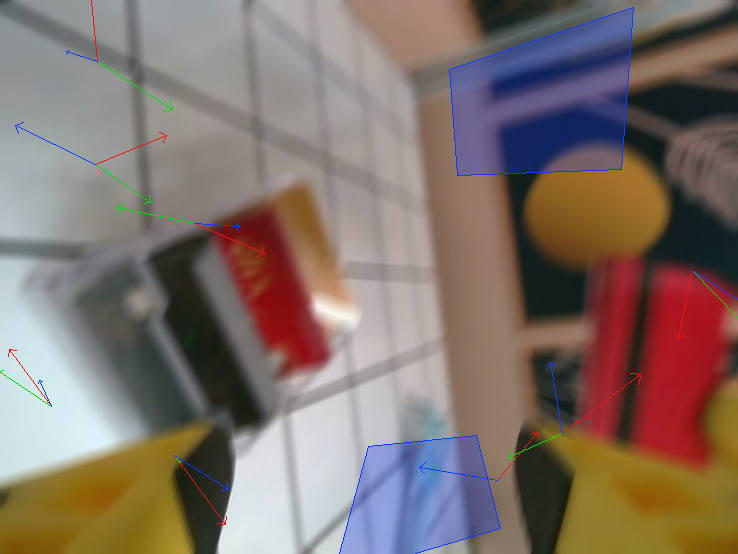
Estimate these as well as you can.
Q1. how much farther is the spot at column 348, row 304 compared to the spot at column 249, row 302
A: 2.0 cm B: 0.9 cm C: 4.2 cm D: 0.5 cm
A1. C

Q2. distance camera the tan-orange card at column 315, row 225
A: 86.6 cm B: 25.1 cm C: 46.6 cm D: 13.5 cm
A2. B

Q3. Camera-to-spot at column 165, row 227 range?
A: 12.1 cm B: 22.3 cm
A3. B

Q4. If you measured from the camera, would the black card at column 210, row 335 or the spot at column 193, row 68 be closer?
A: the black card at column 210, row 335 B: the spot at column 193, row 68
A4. A

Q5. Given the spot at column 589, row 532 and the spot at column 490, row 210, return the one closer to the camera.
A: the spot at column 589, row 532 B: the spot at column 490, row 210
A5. A

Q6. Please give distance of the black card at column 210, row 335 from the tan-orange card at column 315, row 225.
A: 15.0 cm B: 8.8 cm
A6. B

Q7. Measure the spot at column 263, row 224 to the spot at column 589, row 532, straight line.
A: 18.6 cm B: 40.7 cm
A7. A

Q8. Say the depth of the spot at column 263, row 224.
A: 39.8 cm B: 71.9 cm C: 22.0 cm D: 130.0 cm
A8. C

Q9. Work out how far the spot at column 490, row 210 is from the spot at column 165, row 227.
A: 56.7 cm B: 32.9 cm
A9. A

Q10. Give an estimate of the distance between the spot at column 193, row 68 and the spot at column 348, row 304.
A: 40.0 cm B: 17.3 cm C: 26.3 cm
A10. B

